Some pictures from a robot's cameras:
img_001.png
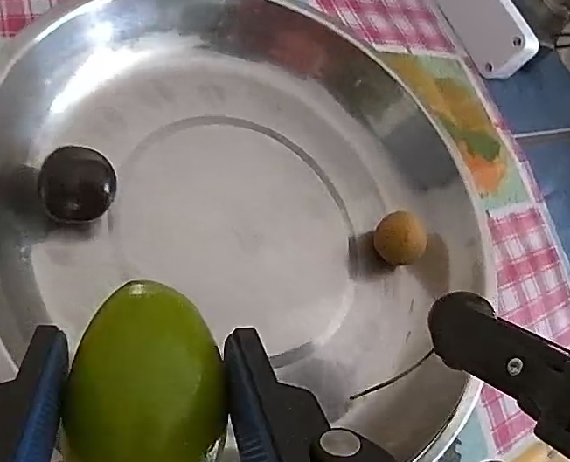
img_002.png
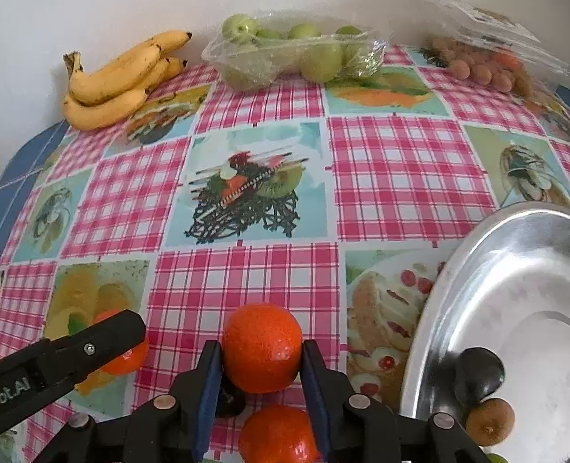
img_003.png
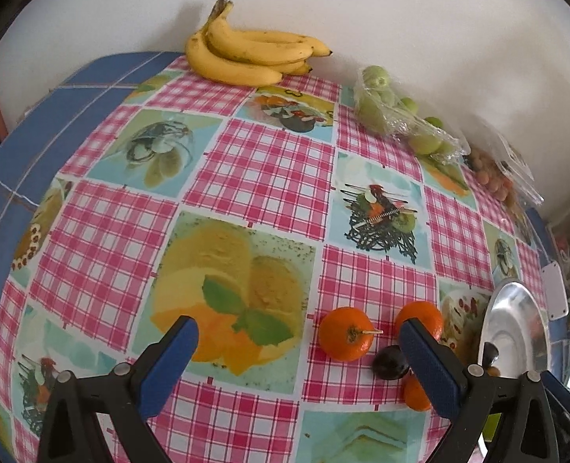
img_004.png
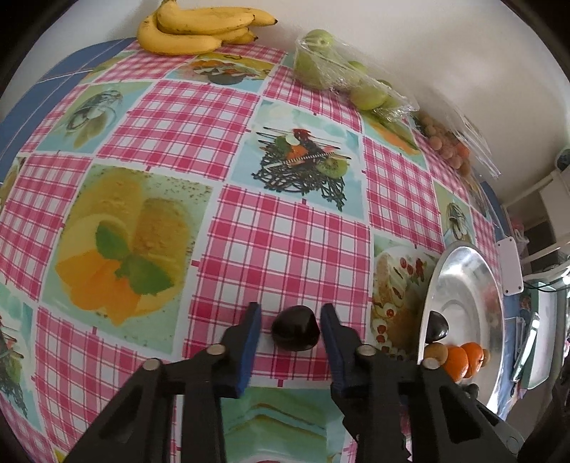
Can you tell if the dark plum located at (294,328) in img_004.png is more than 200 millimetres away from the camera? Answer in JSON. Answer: {"estimate": false}
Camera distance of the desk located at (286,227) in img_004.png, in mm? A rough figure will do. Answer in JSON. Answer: {"estimate_mm": 151}
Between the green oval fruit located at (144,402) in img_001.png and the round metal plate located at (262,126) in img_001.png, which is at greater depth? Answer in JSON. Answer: {"estimate": "round metal plate"}
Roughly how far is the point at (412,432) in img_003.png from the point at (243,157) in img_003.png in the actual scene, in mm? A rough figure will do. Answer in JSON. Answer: {"estimate_mm": 293}
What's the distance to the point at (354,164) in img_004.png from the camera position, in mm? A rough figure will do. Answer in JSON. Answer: {"estimate_mm": 198}
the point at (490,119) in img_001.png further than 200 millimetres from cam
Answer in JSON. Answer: {"estimate": true}
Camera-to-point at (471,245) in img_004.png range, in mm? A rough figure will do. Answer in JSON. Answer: {"estimate_mm": 184}
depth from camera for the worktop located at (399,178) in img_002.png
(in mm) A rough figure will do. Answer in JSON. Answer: {"estimate_mm": 190}
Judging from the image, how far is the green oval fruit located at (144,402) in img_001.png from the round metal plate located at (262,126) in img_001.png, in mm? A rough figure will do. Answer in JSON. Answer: {"estimate_mm": 177}
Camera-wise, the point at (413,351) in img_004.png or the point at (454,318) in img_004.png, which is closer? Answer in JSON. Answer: {"estimate": "point at (413,351) in img_004.png"}
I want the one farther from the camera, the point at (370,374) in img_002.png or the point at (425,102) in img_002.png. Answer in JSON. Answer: {"estimate": "point at (425,102) in img_002.png"}
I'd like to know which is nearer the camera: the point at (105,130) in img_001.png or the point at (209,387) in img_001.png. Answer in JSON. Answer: {"estimate": "point at (209,387) in img_001.png"}
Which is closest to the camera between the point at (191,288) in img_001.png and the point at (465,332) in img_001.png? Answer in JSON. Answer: {"estimate": "point at (465,332) in img_001.png"}
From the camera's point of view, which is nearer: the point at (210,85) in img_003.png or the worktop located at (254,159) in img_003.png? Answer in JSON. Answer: {"estimate": "worktop located at (254,159) in img_003.png"}
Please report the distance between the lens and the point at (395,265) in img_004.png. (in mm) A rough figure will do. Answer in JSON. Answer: {"estimate_mm": 175}
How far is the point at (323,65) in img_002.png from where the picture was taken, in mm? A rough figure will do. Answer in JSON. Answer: {"estimate_mm": 245}
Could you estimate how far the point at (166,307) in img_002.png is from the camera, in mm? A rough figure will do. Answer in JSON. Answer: {"estimate_mm": 165}
